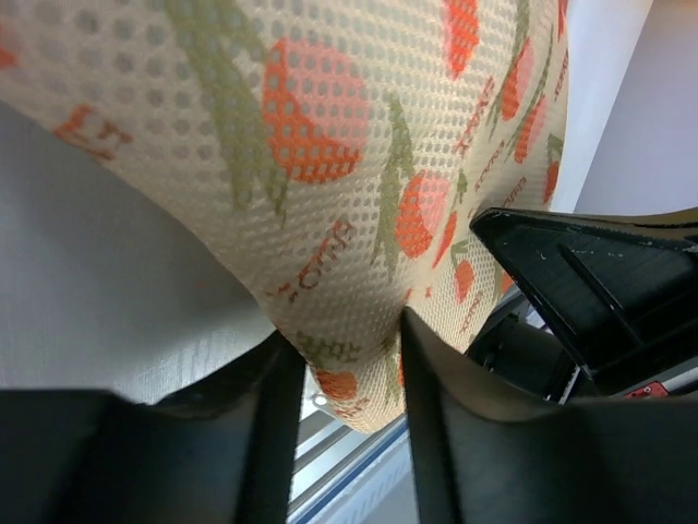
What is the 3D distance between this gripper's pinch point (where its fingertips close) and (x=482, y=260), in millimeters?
84

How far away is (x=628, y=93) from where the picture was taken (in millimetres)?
580

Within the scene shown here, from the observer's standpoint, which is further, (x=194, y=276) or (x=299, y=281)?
(x=194, y=276)

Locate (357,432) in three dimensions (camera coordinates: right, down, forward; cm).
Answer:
(0.1, 10.1, 25.5)

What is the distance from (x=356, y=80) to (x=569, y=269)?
13.9 centimetres

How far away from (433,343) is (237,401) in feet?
0.178

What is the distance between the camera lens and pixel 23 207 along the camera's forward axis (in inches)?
3.27

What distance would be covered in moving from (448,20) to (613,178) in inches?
24.70

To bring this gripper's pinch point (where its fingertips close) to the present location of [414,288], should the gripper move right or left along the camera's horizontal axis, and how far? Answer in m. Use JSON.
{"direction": "right", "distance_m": 0.022}

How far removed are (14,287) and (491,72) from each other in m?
0.130

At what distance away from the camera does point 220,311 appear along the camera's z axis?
13.5cm

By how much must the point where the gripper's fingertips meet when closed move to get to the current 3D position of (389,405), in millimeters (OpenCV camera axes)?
(15, 36, 16)

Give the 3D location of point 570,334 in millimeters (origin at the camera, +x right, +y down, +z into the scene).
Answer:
(94, 31, 186)

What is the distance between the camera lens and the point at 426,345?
0.108 metres

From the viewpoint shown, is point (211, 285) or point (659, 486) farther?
point (211, 285)

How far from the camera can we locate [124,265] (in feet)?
0.341

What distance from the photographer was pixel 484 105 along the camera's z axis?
0.422 feet

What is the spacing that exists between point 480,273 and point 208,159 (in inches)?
6.36

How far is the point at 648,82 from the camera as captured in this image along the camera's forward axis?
56.7 cm

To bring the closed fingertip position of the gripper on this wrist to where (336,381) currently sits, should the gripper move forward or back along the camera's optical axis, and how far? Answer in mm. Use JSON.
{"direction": "back", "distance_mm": 20}

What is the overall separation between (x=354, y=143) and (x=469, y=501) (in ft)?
0.220

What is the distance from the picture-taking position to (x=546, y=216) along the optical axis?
0.594ft

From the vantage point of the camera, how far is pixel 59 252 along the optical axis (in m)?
0.091

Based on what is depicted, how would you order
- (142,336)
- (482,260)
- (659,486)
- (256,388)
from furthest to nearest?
(482,260) > (142,336) > (256,388) > (659,486)

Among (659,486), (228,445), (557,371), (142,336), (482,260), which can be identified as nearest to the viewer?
(659,486)

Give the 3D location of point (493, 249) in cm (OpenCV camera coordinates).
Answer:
(6.1, -0.6, 18.7)

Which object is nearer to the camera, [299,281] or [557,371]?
[299,281]
